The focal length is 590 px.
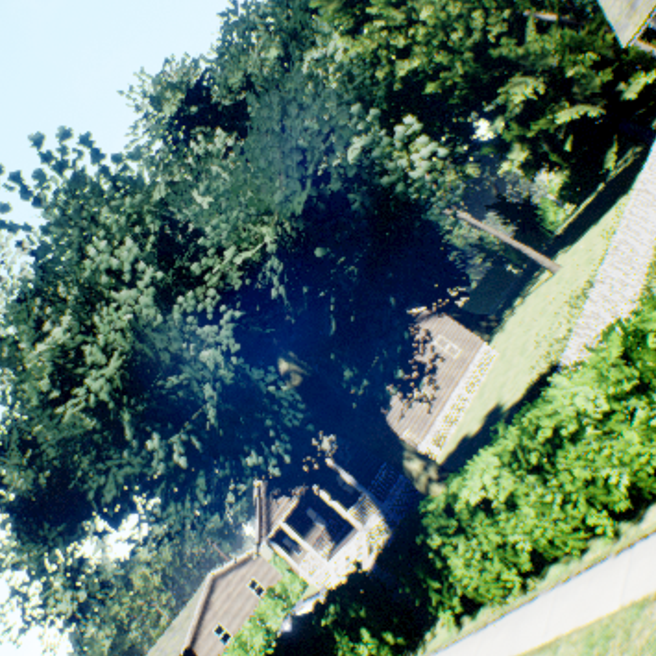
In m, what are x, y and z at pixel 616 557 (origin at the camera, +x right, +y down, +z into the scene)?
(4.14, 3.31, 10.13)

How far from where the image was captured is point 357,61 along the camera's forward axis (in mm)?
39719

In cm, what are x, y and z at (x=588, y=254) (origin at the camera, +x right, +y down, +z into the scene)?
(1378, -431, 3473)

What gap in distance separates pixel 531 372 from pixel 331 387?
14887 mm

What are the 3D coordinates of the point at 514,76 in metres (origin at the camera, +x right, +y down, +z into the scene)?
(11.52, -16.11, 38.27)

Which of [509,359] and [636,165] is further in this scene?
[636,165]

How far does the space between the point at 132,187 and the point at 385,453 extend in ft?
28.1

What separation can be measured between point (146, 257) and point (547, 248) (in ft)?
186

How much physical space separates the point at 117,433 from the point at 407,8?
37.2 meters

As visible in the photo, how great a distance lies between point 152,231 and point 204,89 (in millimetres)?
44014

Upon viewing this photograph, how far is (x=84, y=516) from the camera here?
1312 centimetres

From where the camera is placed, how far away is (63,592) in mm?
11972

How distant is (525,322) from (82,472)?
31806 millimetres

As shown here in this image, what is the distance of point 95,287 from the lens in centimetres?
1026

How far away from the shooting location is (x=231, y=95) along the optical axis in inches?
1955

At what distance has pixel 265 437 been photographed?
34.9 feet

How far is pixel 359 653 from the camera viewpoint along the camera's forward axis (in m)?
17.1

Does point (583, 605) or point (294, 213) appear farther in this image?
point (583, 605)

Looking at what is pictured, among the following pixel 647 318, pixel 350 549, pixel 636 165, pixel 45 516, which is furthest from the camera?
pixel 636 165

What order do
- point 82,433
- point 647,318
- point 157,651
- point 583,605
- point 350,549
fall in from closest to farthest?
point 647,318
point 583,605
point 82,433
point 350,549
point 157,651

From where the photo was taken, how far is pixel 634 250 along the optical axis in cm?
2110

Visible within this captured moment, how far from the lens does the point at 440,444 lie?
33956 millimetres

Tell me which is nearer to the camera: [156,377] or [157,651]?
[156,377]
